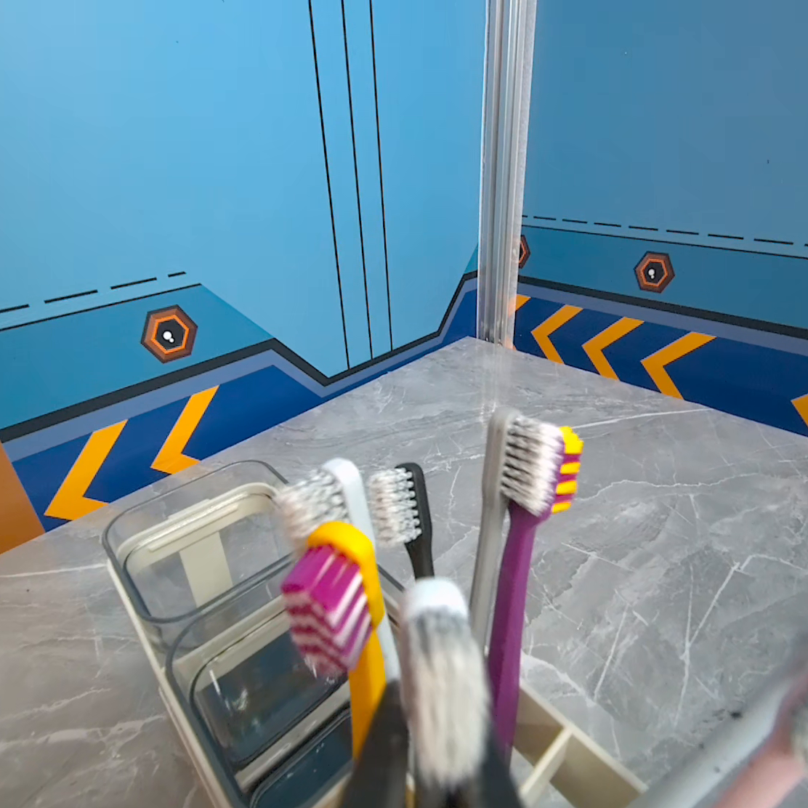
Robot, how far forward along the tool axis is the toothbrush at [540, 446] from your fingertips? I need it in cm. 3.5 centimeters
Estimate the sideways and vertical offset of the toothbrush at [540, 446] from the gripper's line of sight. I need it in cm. Right by 2.5 centimeters, up by 3.4 centimeters
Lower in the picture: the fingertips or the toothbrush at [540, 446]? The fingertips
